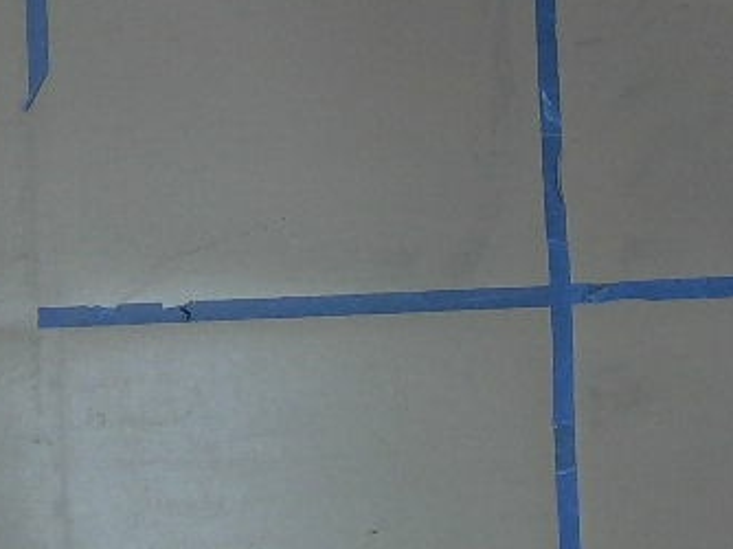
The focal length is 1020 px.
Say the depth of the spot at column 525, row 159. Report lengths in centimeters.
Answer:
about 47.9 centimeters
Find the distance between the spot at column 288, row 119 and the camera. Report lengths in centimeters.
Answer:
about 49.3 centimeters
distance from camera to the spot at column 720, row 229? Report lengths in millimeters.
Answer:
about 468 millimeters
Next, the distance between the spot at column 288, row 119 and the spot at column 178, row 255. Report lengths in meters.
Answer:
about 0.084 meters
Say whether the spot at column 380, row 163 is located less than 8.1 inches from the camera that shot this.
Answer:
no
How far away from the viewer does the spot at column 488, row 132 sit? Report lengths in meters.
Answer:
about 0.481 meters
